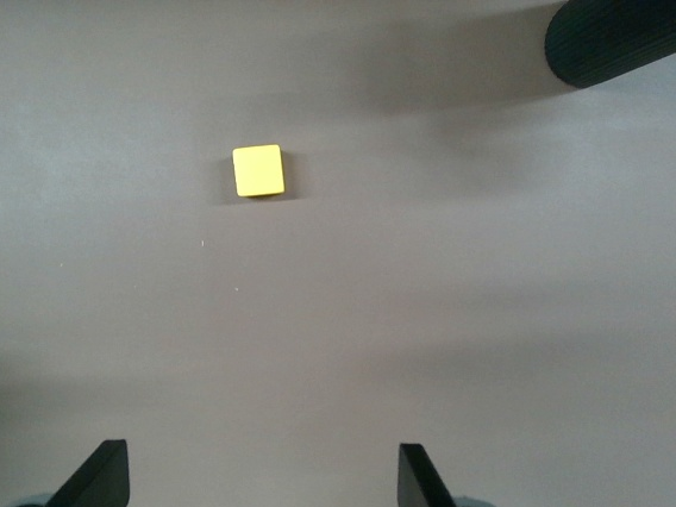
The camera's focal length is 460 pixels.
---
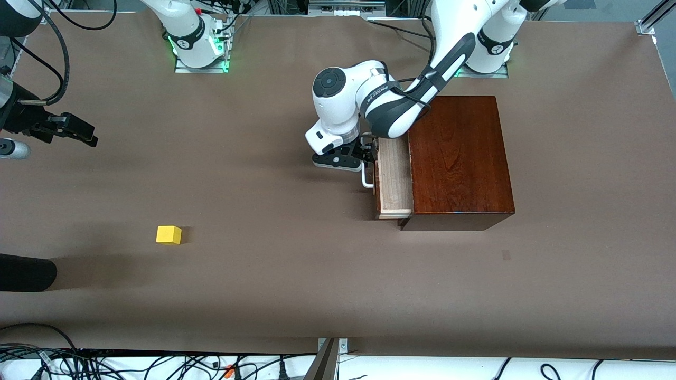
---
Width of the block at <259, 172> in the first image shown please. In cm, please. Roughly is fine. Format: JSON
{"answer_cm": 5}

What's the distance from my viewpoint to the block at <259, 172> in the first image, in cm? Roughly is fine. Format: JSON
{"answer_cm": 49}

